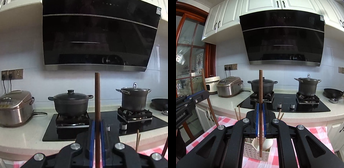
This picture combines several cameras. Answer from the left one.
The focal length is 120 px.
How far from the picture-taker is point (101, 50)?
894mm

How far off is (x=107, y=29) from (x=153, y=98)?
907mm

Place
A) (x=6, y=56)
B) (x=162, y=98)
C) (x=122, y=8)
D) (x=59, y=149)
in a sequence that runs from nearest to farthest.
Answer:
(x=59, y=149)
(x=122, y=8)
(x=6, y=56)
(x=162, y=98)

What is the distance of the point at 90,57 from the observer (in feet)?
3.020

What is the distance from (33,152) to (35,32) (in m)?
0.997

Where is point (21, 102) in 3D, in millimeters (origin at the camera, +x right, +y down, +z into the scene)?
(-417, 113, 696)

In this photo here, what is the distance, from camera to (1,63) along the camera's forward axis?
0.976 metres

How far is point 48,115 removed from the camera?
3.065 ft

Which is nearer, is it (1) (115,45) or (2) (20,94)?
(2) (20,94)

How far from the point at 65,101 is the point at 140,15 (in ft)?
2.728

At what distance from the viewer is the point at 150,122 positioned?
0.687m

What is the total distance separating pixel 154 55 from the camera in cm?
113.2

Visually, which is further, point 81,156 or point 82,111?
point 82,111

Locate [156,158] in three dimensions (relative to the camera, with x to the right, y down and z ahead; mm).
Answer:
(42, 44, 50)

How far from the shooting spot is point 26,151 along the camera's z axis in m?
0.444

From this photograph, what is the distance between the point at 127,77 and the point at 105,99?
0.308 metres

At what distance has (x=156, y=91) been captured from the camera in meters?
1.153

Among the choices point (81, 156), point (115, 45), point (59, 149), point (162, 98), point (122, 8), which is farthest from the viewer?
point (162, 98)

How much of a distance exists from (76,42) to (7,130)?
2.526ft

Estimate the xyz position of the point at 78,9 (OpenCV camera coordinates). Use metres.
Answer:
(-0.051, -0.516, 0.702)

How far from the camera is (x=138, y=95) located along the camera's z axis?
29.12 inches

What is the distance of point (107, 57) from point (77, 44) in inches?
10.35

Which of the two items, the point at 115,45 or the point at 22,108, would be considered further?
the point at 115,45
